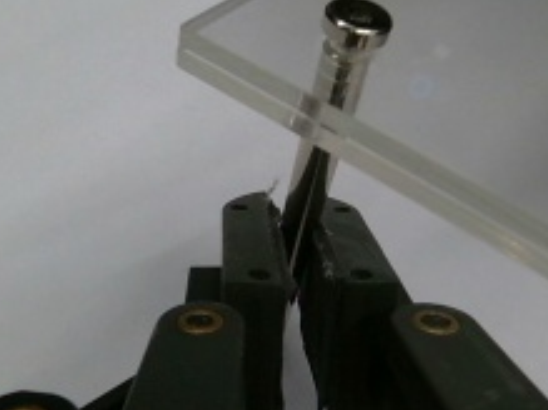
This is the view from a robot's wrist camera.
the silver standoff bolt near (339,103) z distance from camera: 8.8 cm
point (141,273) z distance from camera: 12.4 cm
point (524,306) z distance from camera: 12.9 cm
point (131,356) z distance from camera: 11.3 cm
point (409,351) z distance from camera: 6.8 cm
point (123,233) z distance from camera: 13.0 cm
